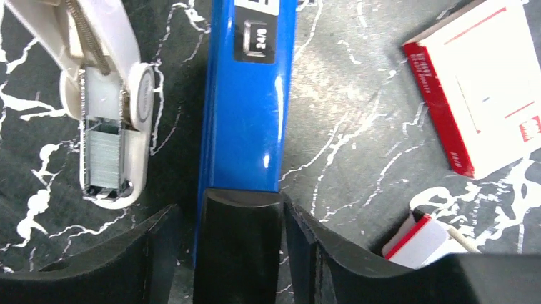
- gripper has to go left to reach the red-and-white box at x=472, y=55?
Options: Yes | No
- No
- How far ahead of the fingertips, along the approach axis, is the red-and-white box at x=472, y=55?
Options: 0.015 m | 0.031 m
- 0.031 m
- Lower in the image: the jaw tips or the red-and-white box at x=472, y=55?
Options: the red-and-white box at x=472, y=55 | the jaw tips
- the jaw tips
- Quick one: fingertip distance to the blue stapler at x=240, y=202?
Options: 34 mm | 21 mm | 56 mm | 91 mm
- 56 mm
